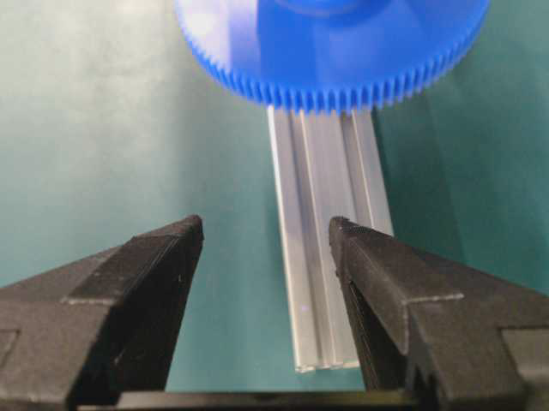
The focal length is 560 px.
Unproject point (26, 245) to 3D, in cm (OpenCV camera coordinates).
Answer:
(-14.4, 1.8, 32.9)

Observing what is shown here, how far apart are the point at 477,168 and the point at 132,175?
0.209 m

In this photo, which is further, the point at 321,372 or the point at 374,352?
the point at 321,372

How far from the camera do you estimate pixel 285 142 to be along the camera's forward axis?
12.71 inches

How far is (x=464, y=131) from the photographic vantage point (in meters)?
0.343

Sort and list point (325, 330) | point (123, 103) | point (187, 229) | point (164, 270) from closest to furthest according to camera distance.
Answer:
point (164, 270)
point (187, 229)
point (325, 330)
point (123, 103)

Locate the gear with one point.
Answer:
(334, 42)

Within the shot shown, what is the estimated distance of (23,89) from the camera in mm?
374

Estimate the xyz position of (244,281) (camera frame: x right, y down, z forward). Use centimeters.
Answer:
(-1.5, 3.8, 31.3)

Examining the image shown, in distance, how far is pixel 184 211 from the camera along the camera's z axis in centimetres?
33.2

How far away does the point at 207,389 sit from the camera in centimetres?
29.2

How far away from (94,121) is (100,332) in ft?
0.999

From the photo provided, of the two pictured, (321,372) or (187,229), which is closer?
(187,229)

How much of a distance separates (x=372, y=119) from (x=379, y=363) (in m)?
0.248

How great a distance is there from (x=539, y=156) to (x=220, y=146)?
0.193 metres

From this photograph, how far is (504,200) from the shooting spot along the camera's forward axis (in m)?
0.324

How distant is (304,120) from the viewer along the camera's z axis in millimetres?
329

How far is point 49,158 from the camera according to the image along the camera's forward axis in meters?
0.351
